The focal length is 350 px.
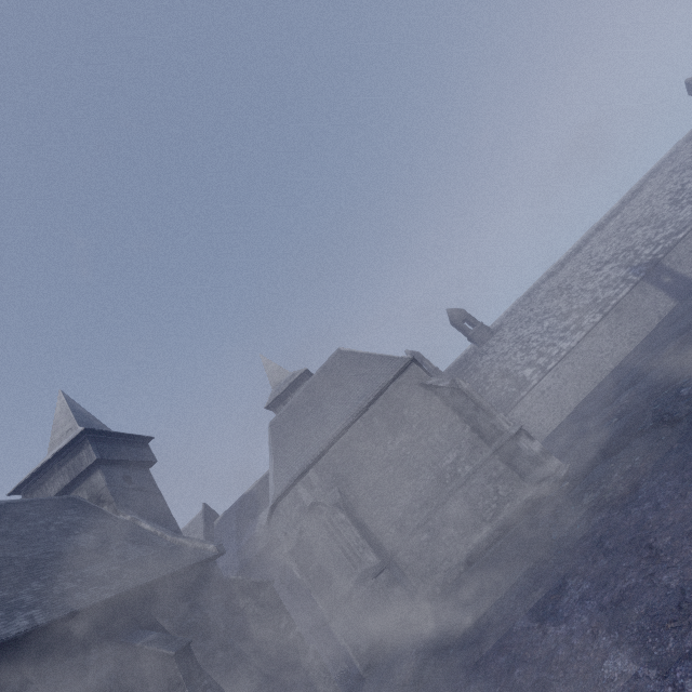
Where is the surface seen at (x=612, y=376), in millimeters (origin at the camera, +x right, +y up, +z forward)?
(17176, -1986, 22297)

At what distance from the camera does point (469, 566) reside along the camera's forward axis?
13.8 meters

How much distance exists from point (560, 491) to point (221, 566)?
68.6 ft

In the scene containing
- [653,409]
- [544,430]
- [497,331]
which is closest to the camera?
[653,409]

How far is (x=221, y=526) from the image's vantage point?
25.7 metres

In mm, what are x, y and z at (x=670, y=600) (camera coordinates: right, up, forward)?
(4875, -3821, 5191)

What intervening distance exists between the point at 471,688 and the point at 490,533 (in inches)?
279

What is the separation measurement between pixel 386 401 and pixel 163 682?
11.7 metres

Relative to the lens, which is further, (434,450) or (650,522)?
(434,450)

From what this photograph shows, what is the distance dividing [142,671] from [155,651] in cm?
53

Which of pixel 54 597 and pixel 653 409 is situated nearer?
pixel 54 597

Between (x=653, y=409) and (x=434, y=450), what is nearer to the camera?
(x=653, y=409)

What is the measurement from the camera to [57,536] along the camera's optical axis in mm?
11781

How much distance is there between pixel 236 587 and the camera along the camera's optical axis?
12.9m

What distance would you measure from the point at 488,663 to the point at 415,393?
9712 mm

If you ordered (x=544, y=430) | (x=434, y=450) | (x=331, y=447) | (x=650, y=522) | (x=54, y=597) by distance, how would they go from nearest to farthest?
(x=650, y=522) → (x=54, y=597) → (x=434, y=450) → (x=331, y=447) → (x=544, y=430)

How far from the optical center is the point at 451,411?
605 inches

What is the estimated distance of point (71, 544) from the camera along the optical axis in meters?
11.6

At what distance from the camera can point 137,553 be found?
12383 millimetres

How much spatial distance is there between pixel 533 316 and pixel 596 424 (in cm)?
1629

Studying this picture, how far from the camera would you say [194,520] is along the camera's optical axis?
88.8ft

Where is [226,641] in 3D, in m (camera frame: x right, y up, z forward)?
(-3.94, -9.76, 11.41)

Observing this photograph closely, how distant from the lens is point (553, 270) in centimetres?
3378
